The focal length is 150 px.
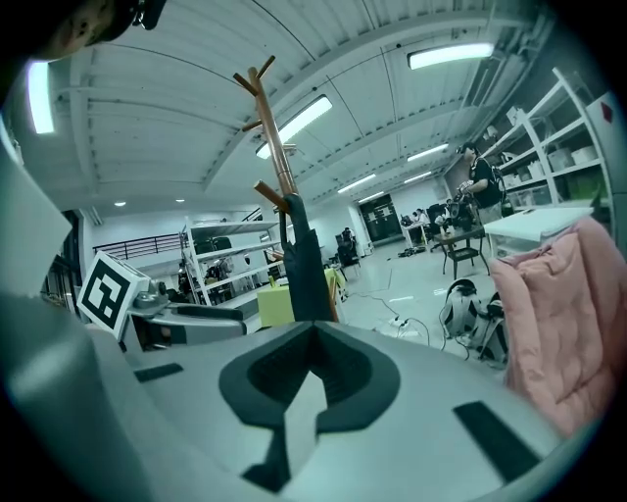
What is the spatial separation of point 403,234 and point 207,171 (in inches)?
211.24

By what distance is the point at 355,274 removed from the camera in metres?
3.859

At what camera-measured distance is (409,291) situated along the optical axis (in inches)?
74.38

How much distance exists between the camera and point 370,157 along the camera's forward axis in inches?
131.77

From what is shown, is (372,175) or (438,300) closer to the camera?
(438,300)

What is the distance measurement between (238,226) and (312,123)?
82.75 inches

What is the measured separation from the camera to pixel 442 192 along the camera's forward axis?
3.826m

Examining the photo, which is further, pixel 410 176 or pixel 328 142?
pixel 410 176

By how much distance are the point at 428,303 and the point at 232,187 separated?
395.6 cm

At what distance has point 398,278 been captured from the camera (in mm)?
2518

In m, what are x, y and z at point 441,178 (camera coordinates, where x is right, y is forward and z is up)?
(4.208, 3.757, 2.296)

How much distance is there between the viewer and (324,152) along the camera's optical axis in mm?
2765

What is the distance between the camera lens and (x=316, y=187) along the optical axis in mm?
4335

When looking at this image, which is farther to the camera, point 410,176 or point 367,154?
point 410,176

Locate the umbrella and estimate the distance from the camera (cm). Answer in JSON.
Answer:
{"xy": [306, 273], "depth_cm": 22.8}

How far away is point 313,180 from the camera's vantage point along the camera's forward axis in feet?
12.551

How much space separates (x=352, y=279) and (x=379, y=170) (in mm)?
3395

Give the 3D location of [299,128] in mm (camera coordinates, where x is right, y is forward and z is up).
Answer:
(-184, 1511, 1448)
